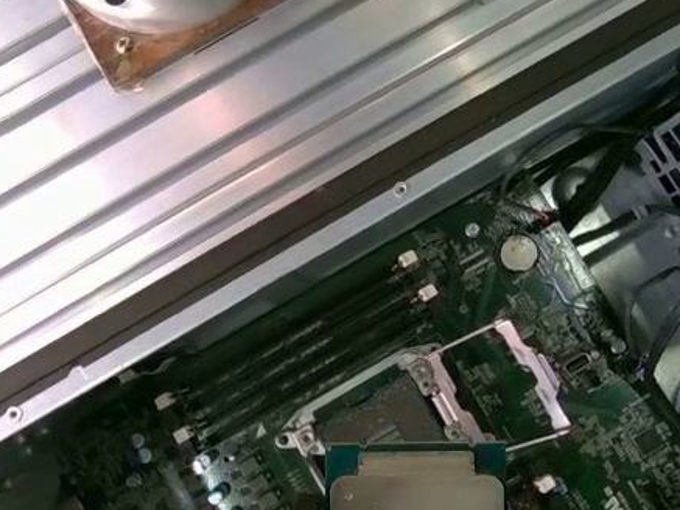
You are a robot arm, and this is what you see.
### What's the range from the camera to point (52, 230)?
about 377 mm

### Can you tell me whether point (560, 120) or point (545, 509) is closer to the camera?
point (560, 120)

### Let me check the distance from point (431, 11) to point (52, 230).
about 263 mm

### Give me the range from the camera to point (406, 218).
about 314 mm

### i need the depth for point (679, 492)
about 312 mm

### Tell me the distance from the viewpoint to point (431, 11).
about 372 mm

